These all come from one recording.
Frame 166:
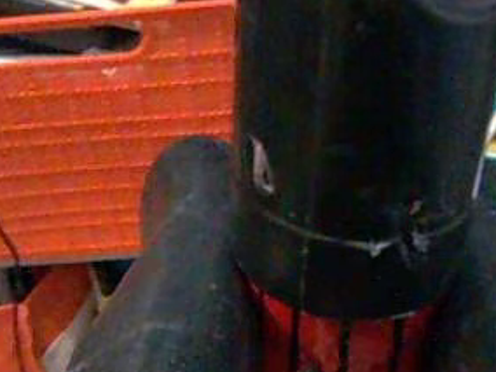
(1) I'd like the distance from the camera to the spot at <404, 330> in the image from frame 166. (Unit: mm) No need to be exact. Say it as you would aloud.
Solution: Sixty-seven millimetres.
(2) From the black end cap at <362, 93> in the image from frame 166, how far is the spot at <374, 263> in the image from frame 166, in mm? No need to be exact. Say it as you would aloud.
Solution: Fifteen millimetres.
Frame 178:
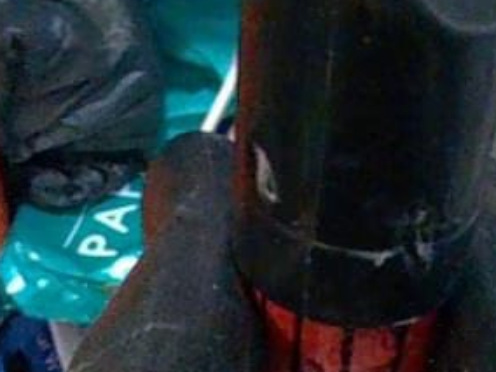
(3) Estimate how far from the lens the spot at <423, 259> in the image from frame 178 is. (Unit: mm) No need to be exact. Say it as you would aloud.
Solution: Sixty-one millimetres.
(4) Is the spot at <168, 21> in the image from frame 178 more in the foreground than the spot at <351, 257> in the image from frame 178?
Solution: No.
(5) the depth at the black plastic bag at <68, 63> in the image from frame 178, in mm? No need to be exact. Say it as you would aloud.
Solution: Four hundred twenty-four millimetres.
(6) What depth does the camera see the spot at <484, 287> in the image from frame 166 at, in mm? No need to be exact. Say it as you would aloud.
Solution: Sixty-six millimetres.
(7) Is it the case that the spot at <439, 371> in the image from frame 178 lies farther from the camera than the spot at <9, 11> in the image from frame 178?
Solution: No.
